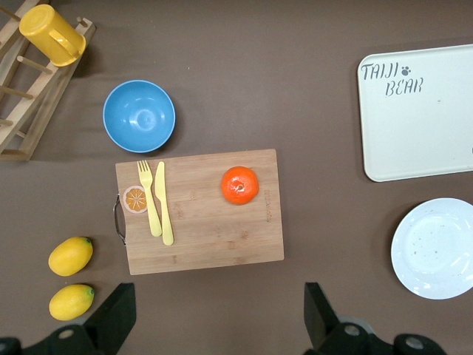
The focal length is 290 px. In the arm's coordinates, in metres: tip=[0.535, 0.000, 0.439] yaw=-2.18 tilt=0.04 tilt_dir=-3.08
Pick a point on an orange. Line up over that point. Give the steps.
Orange: at (240, 184)
Going straight down, the gripper lands at: (228, 189)
Offset right in the image ≈ 0.024 m
Offset up in the image ≈ 0.009 m
Image right, in the arm's axes = (cos(yaw), sin(yaw)) = (cos(-2.18), sin(-2.18)) = (-0.572, -0.820)
Image up, in the arm's axes = (-sin(yaw), cos(yaw)) = (0.820, -0.572)
Move = offset right × image right + offset up × image up = 0.024 × (-0.572, -0.820) + 0.009 × (0.820, -0.572) = (-0.006, -0.025) m
New position = tip + move = (0.535, 0.000) + (-0.006, -0.025) = (0.529, -0.025) m
Distance to move = √((-0.006)² + (-0.025)²) = 0.026 m
Already lined up (within 0.02 m)? 0.026 ≥ 0.02, so no
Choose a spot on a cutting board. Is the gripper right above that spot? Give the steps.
Cutting board: at (217, 233)
Going straight down, the gripper lands at: (228, 189)
Offset right in the image ≈ -0.024 m
Offset up in the image ≈ -0.100 m
Image right, in the arm's axes = (cos(yaw), sin(yaw)) = (cos(-2.18), sin(-2.18)) = (-0.572, -0.820)
Image up, in the arm's axes = (-sin(yaw), cos(yaw)) = (0.820, -0.572)
Move = offset right × image right + offset up × image up = -0.024 × (-0.572, -0.820) + (-0.100) × (0.820, -0.572) = (-0.068, 0.077) m
New position = tip + move = (0.535, 0.000) + (-0.068, 0.077) = (0.467, 0.077) m
Distance to move = √((-0.068)² + 0.077²) = 0.103 m
Lined up (within 0.02 m)? 0.103 ≥ 0.02, so no
